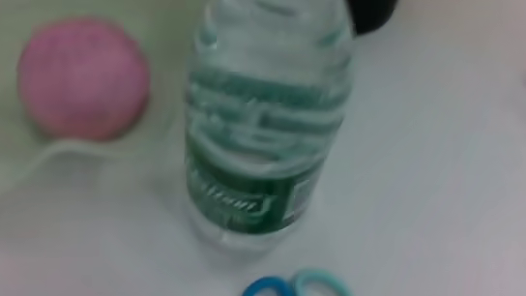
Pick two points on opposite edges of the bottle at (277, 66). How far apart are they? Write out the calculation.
Physical size ≈ 5.4 cm
Opposite edges: (190, 60), (349, 71)
Size in the image = √((349 - 190)² + (71 - 60)²) = 159 px
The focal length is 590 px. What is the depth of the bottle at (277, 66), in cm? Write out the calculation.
Distance = focal length × physical size / size in the image = 590 × 5.4 / 159 = 20.0 cm
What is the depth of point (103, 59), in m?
0.283
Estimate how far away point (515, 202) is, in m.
0.305
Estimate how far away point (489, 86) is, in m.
0.349
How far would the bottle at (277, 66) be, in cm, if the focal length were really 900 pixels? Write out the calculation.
Distance = focal length × physical size / size in the image = 900 × 5.4 / 159 = 30.6 cm
